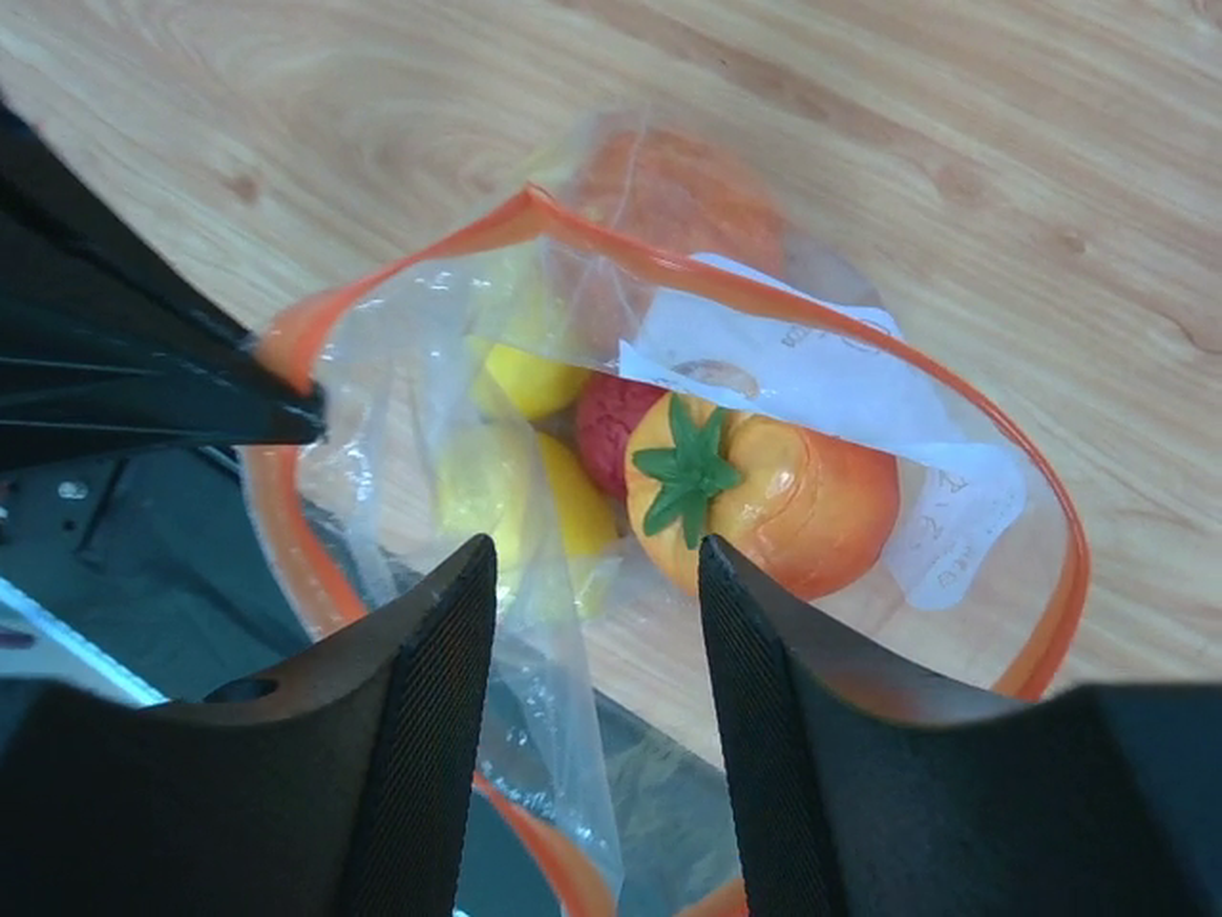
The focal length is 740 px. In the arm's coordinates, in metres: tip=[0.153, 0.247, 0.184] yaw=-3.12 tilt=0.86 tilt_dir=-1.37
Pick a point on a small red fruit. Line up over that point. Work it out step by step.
Small red fruit: at (613, 402)
Spot straight below the gripper: (643, 523)
Error right in the image ≈ -0.018 m
Error up in the image ≈ 0.036 m
Image right, in the arm's axes = (cos(yaw), sin(yaw)) = (cos(-3.12), sin(-3.12)) = (-1.000, -0.022)
Image up, in the arm's axes = (-sin(yaw), cos(yaw)) = (0.022, -1.000)
Move = error right × image right + error up × image up = -0.018 × (-1.000, -0.022) + 0.036 × (0.022, -1.000) = (0.019, -0.036) m
Goal = tip + move = (0.153, 0.247) + (0.019, -0.036) = (0.172, 0.211) m
Length of the move = √(0.019² + (-0.036)²) = 0.041 m
Already lined up (within 0.02 m)? 0.041 ≥ 0.02, so no
